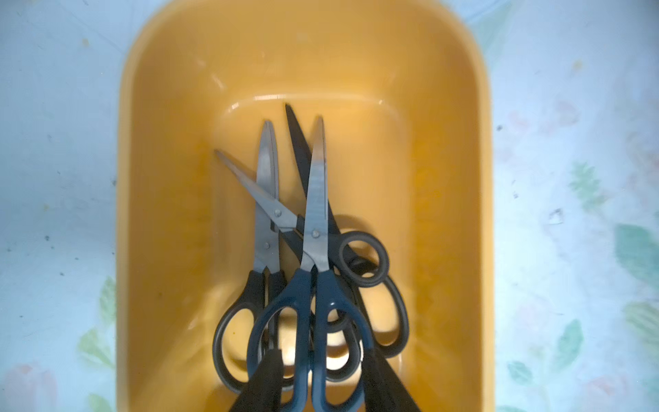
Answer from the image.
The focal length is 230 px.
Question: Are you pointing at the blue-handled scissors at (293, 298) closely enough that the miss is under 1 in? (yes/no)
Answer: Yes

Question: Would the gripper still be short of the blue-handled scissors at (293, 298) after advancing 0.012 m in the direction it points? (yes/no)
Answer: Yes

